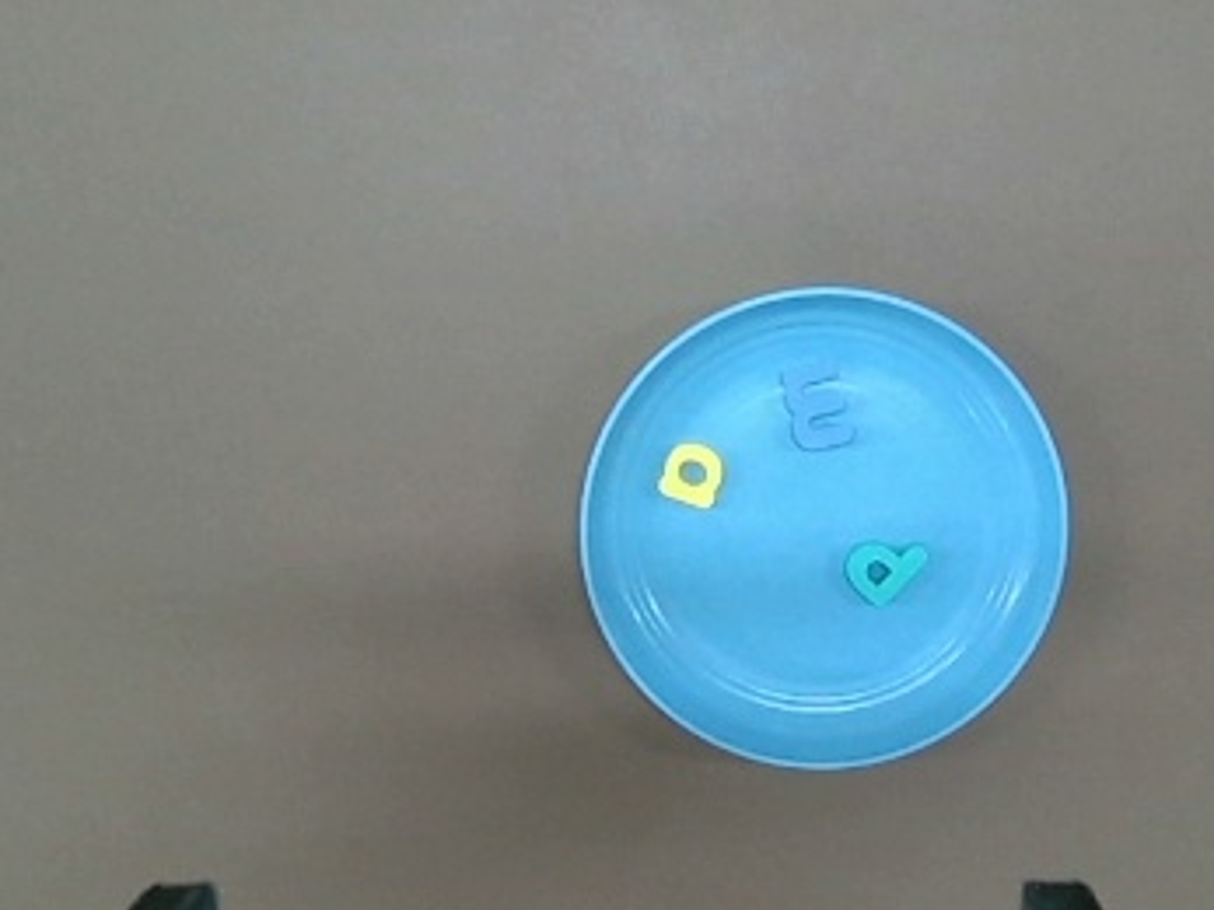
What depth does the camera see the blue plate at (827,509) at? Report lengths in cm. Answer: Close to 56.6 cm.
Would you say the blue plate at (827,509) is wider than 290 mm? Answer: no
